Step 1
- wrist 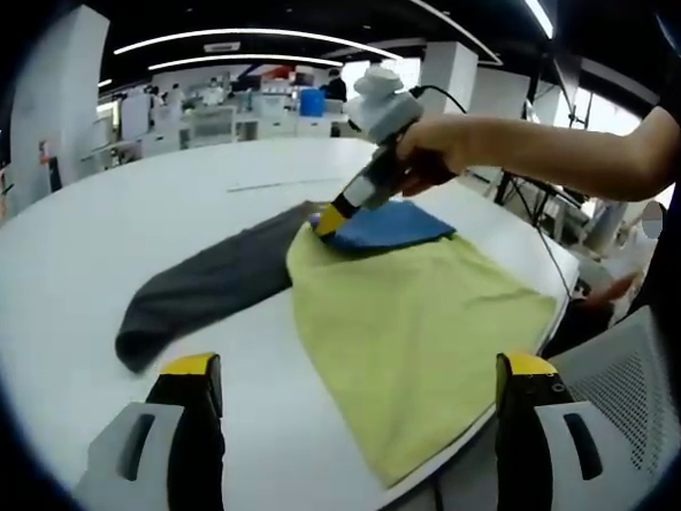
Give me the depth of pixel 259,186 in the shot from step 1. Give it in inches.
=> 20.9 inches
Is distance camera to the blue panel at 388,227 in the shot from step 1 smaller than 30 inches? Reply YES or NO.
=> YES
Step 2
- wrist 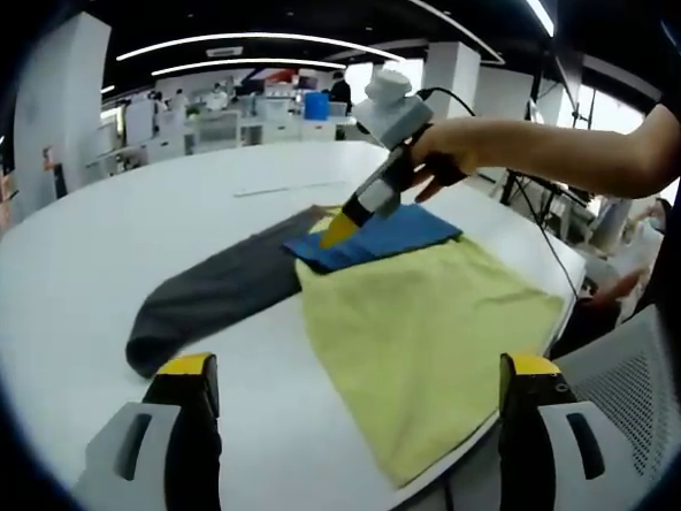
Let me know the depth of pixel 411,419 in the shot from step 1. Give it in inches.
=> 6.5 inches
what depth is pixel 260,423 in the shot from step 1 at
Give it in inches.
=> 6.0 inches
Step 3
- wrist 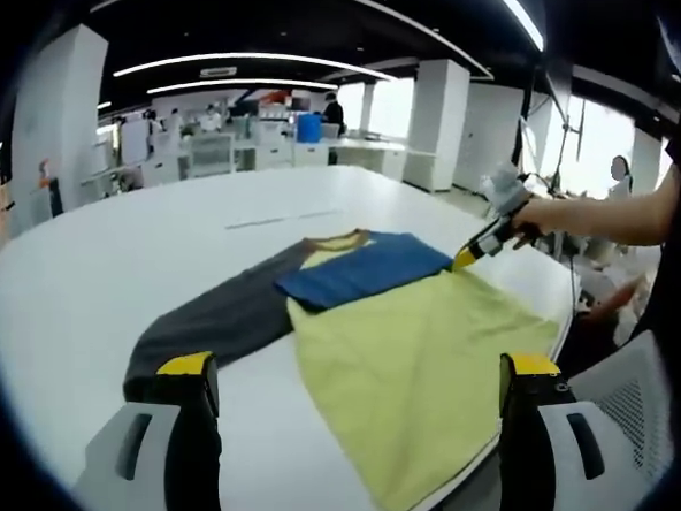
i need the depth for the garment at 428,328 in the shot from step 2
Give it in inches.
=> 9.9 inches
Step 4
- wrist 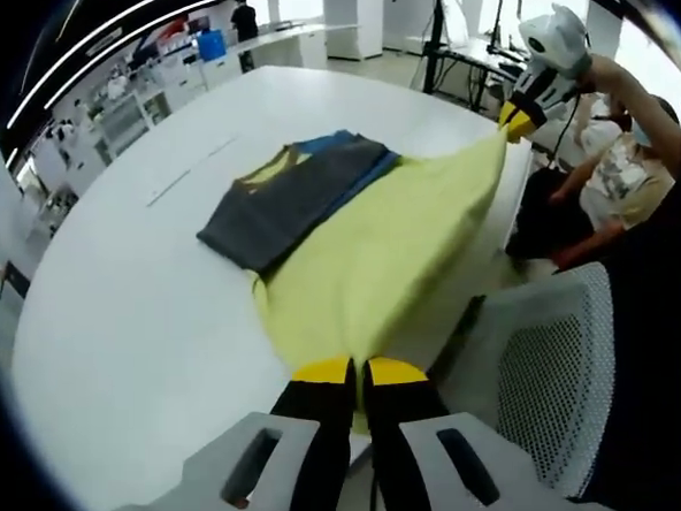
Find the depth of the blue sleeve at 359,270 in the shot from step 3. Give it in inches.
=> 15.2 inches
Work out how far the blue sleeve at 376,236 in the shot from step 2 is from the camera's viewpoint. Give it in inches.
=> 15.4 inches
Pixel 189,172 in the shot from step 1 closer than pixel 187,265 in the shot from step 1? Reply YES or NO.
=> NO
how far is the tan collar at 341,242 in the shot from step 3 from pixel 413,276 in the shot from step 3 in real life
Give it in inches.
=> 6.4 inches
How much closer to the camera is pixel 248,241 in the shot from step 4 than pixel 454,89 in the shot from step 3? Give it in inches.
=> 120.1 inches
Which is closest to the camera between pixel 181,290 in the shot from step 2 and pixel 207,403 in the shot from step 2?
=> Pixel 207,403 in the shot from step 2
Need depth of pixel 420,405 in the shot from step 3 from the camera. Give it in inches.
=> 7.8 inches
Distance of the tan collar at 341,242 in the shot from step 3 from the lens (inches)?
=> 18.9 inches
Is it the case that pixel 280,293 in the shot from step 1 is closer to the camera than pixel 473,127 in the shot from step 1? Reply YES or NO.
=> NO
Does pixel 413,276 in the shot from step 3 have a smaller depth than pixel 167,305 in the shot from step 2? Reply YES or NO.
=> NO
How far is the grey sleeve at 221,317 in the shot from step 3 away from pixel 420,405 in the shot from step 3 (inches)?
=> 9.9 inches
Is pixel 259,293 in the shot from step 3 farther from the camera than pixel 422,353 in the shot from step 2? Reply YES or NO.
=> YES
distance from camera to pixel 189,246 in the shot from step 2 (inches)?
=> 13.4 inches
